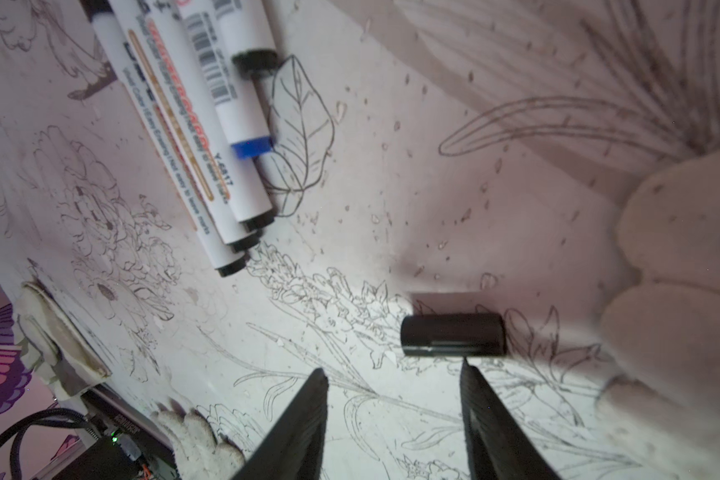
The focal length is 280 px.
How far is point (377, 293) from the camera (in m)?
0.114
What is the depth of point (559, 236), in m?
0.078
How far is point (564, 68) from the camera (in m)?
0.065
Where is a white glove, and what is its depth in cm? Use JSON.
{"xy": [716, 283], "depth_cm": 6.6}
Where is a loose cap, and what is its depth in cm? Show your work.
Pixel: (453, 335)
Opposite edges: (400, 335), (506, 334)
Size in the image = √((506 - 400)² + (335 - 334)²) = 106 px
Real size ≈ 3.6 cm
Distance = focal length · real size / size in the image = 280 · 3.6 / 106 = 9.5 cm
